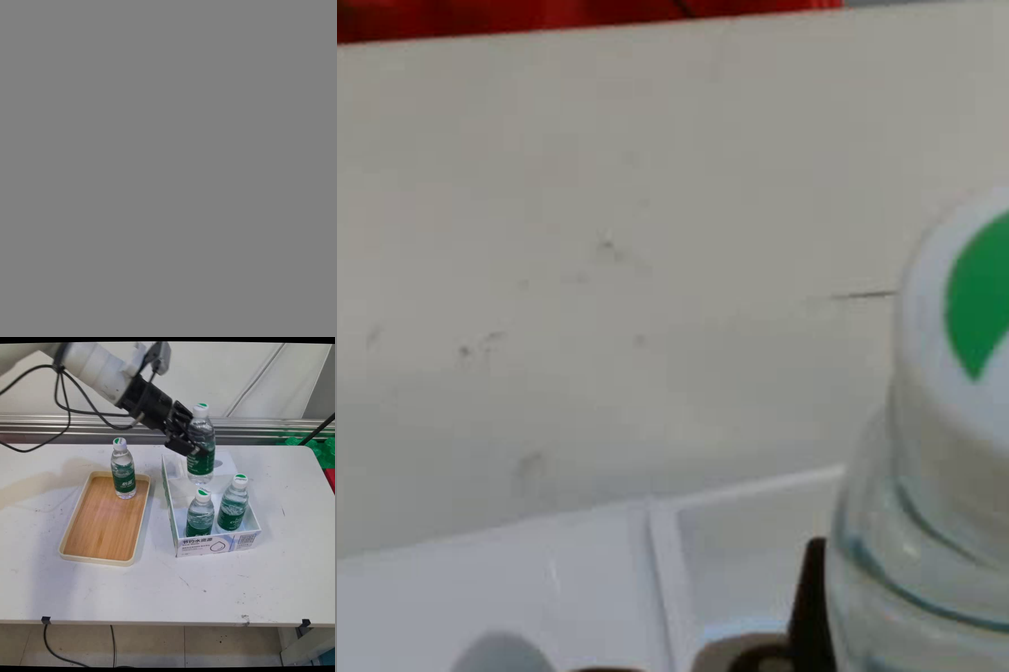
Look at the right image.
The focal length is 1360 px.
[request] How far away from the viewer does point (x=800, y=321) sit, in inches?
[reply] approx. 20.5 in
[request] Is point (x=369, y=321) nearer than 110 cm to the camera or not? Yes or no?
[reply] yes
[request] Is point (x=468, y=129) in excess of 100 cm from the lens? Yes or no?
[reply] no
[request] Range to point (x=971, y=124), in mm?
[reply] approx. 576 mm
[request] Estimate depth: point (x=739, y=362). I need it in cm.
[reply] approx. 51.3 cm
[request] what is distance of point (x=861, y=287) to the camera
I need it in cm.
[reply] approx. 52.9 cm
